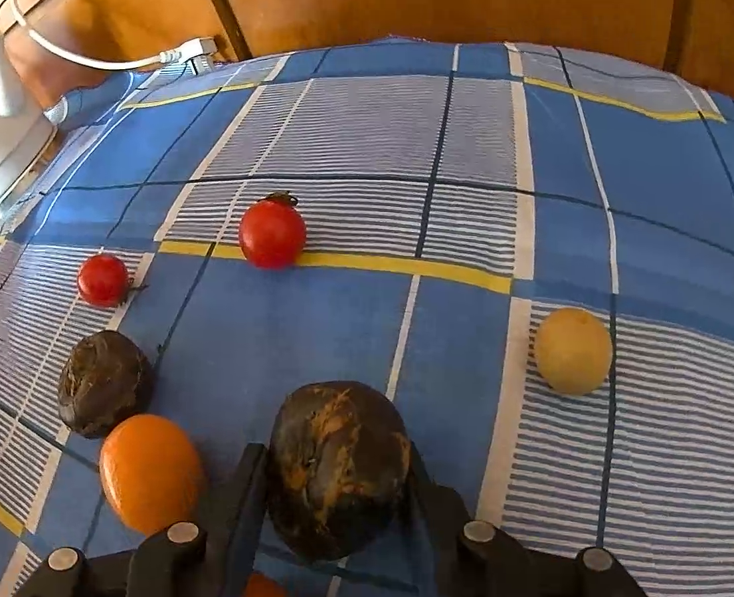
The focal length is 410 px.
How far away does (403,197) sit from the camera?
0.577 feet

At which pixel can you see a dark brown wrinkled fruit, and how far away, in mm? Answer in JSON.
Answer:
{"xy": [338, 467], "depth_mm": 86}

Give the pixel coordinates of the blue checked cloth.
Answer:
(670,480)

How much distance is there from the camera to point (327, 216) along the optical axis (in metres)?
0.18

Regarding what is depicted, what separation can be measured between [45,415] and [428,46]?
1.084 feet

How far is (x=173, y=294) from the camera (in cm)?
16.9

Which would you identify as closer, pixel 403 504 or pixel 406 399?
pixel 403 504

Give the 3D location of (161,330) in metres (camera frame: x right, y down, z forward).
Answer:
(-0.088, 0.012, 0.159)

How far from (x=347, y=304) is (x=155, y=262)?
0.10 m

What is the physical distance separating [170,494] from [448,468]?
0.275 feet

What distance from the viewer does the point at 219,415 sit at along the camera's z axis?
134 mm

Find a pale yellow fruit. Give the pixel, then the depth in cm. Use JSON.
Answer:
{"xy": [574, 351], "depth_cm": 11.2}

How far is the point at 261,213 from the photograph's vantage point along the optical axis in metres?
0.15

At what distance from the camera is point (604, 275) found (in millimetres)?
140

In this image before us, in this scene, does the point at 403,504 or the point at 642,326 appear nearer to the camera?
the point at 403,504

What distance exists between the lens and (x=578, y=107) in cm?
20.1

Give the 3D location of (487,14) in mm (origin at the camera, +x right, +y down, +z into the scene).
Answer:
(100, -229, 260)

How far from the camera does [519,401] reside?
0.12m

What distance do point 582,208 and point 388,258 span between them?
0.09 meters

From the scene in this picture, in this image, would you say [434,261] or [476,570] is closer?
[476,570]
